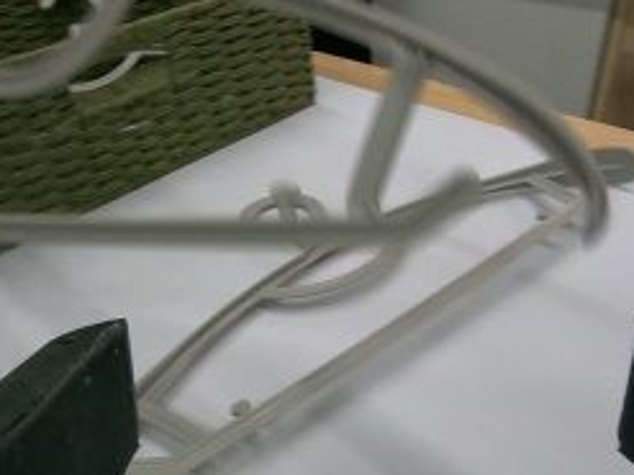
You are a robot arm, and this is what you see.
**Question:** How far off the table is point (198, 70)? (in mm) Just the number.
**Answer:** 71

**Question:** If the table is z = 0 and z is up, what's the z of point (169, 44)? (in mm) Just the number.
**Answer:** 97

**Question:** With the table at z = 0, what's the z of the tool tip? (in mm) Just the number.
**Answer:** 145

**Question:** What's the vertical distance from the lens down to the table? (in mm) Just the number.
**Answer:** 227

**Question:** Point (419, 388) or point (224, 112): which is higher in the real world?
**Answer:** point (224, 112)

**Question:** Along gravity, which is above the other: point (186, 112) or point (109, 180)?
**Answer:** point (186, 112)

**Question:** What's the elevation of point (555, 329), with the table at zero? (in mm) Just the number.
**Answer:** 0

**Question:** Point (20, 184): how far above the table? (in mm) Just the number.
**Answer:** 43

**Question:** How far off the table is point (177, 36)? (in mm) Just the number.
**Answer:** 101

